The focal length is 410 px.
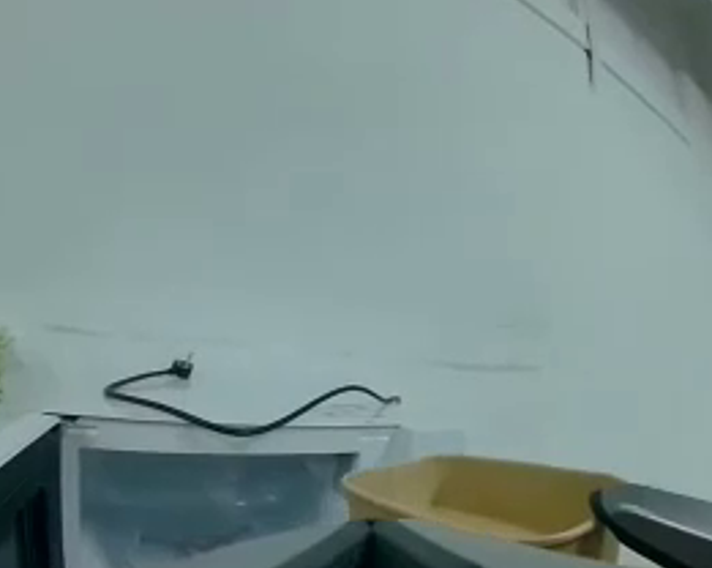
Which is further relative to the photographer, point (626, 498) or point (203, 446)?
point (203, 446)

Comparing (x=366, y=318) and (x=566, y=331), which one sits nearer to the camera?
(x=366, y=318)

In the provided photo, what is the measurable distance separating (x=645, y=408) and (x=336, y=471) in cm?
137.0

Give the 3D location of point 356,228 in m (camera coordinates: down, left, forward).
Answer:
(-0.114, 0.000, 0.835)

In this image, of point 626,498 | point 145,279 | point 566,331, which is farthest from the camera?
point 566,331

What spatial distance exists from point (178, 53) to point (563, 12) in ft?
4.54

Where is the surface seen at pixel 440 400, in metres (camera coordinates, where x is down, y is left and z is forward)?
(0.259, -0.188, 0.881)

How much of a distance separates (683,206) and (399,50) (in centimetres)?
155.1

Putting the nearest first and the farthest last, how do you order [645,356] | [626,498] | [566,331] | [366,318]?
[626,498], [366,318], [566,331], [645,356]

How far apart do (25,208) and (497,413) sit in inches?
42.01

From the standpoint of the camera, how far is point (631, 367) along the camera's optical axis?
124.7 centimetres

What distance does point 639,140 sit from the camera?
1430 mm

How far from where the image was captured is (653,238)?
1389 mm

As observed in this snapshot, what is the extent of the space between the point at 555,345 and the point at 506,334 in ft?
0.66

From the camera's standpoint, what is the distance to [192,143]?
2.334ft

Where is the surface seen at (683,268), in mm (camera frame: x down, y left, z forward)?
(-80, -1432, 1505)

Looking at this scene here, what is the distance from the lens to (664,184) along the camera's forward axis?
58.71 inches

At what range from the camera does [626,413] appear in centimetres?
121.3

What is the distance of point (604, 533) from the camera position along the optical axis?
0.468ft

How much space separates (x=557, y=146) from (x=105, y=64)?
1194 millimetres

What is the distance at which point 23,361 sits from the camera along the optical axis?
557mm

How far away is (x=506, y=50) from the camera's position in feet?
3.63

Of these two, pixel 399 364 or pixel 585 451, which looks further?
pixel 585 451
